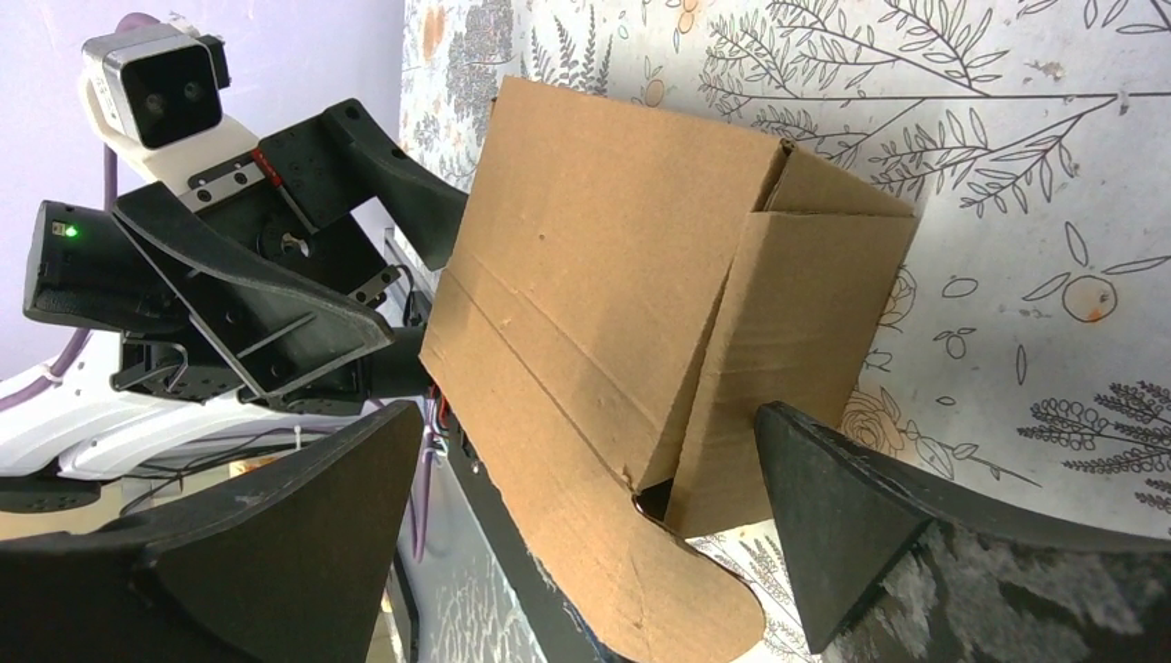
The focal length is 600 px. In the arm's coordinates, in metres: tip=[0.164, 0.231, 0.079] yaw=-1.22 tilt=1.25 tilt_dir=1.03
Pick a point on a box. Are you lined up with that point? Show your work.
Box: at (669, 276)
Spot straight below the gripper: (634, 407)
Gap right in the picture ≈ 0.008 m
Gap up in the picture ≈ 0.033 m
Picture right, in the arm's axes = (cos(yaw), sin(yaw)) = (cos(-1.22), sin(-1.22)) = (0.344, -0.939)
Picture up, in the arm's axes = (-sin(yaw), cos(yaw)) = (0.939, 0.344)
Move = gap right * picture right + gap up * picture up = 0.008 * (0.344, -0.939) + 0.033 * (0.939, 0.344) = (0.034, 0.004) m
New position = tip + move = (0.164, 0.231) + (0.034, 0.004) = (0.198, 0.235) m
Distance to move = sqrt(0.034^2 + 0.004^2) = 0.034 m
Lined up (within 0.02 m)? 0.034 >= 0.02, so no
